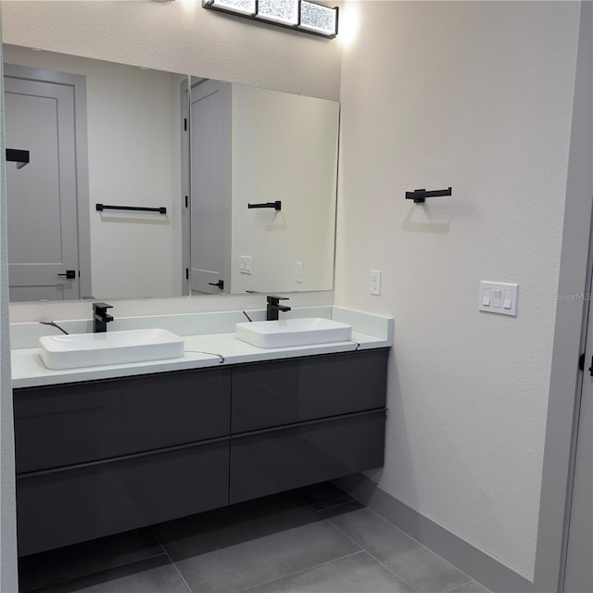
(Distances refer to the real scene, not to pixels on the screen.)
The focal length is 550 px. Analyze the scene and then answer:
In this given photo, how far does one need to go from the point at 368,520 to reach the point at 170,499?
3.25 ft

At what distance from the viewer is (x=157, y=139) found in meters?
2.34

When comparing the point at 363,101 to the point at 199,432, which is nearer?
the point at 199,432

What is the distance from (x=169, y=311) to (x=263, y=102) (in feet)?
3.50

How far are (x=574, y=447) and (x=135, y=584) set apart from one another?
1.61m

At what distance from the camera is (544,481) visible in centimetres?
185

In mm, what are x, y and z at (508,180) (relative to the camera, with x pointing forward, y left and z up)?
(1913, -731, 402)

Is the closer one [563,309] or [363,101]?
[563,309]

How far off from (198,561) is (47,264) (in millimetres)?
1304

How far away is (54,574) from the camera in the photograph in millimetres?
2053

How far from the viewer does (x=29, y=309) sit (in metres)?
2.12

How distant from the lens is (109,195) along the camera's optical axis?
2.26 metres

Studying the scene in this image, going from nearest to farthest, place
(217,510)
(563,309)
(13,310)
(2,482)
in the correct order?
(2,482) < (563,309) < (13,310) < (217,510)

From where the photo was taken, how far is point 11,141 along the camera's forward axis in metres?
2.05

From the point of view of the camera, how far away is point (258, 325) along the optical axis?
2490 millimetres

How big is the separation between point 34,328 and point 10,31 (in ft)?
3.57

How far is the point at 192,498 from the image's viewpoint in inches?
80.6

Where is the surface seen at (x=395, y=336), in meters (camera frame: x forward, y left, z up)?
(2.45, -0.44, -0.18)

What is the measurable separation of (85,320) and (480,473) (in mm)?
1645

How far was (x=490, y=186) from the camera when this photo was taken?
1.98 meters

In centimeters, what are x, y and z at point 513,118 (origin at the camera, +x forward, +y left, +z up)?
(189, -74, 61)

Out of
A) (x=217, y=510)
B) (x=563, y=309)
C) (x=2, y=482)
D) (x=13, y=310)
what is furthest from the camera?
(x=217, y=510)
